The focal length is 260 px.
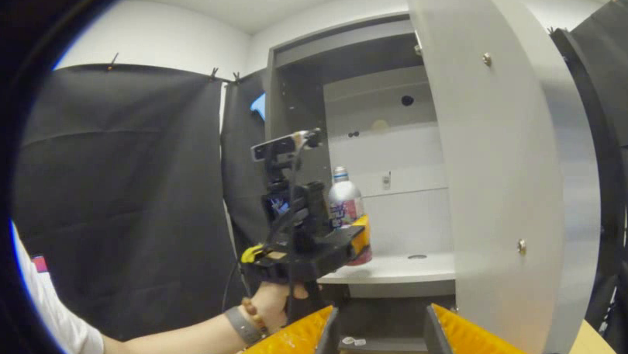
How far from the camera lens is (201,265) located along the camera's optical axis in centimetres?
87.2

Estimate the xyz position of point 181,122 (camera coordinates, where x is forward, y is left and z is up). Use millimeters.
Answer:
(941, 581, 280)

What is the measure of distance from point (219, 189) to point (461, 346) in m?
1.10

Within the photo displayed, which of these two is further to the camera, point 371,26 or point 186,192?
point 186,192

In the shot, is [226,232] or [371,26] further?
[226,232]

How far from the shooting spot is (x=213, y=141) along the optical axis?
3.494 feet

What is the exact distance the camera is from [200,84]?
3.392 feet

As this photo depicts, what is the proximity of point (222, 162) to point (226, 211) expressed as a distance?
0.846 feet

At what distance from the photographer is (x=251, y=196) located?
110.0cm

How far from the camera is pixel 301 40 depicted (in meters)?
0.41

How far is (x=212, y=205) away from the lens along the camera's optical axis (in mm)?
1000

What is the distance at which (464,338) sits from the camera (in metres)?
0.07

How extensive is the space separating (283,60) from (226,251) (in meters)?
0.90

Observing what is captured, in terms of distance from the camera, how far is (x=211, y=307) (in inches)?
32.61

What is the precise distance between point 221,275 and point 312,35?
1002 millimetres

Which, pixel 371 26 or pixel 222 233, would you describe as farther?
pixel 222 233

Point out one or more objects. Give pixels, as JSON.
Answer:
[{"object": "bare forearm", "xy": [177, 344]}, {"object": "cabinet door", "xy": [502, 161]}]

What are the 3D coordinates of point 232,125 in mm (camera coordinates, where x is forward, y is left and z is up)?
(1150, 408, 289)
